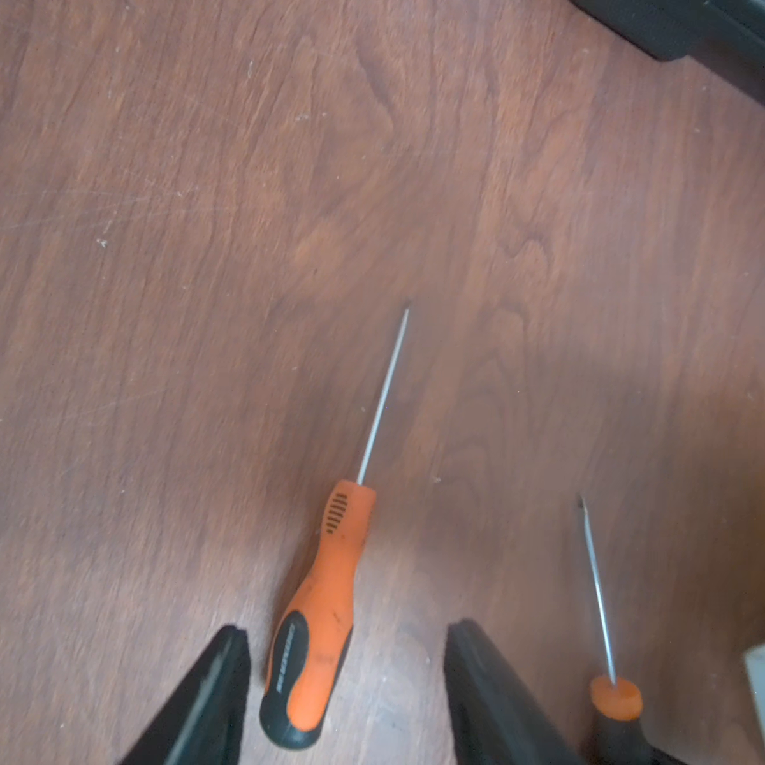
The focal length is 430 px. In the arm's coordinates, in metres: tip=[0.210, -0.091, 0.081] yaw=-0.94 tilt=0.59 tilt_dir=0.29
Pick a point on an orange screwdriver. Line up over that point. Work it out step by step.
Orange screwdriver: pixel (335, 569)
Going straight down, the gripper lands at: (316, 559)
Gap right in the picture: about 0.005 m
Gap up in the picture: about -0.003 m
Picture right, in the arm's axes = (cos(yaw), sin(yaw)) = (cos(-0.94), sin(-0.94)) = (0.590, -0.808)
Picture up, in the arm's axes = (-sin(yaw), cos(yaw)) = (0.808, 0.590)
Move = gap right * picture right + gap up * picture up = 0.005 * (0.590, -0.808) + (-0.003) * (0.808, 0.590) = (0.001, -0.006) m
Target = tip + move = (0.210, -0.091) + (0.001, -0.006) = (0.211, -0.097) m
Length of the move = sqrt(0.001^2 + (-0.006)^2) = 0.006 m
Lined up already (within 0.02 m)? 0.006 < 0.02, so yes
